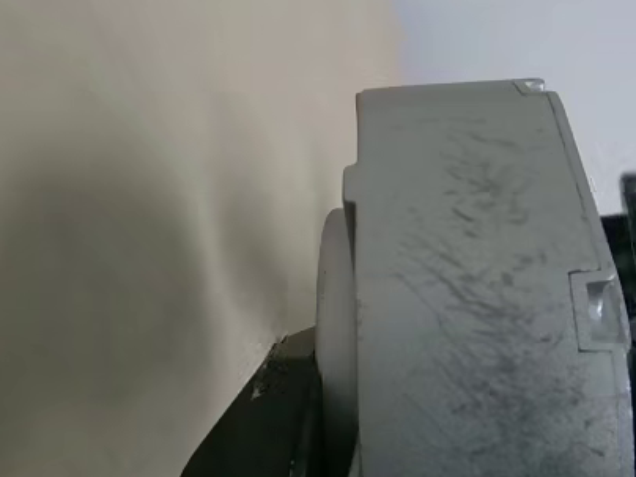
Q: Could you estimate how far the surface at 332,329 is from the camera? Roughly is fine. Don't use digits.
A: three inches
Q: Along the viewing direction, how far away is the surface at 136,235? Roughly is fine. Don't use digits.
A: six inches
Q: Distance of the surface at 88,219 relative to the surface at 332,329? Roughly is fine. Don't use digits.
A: four inches
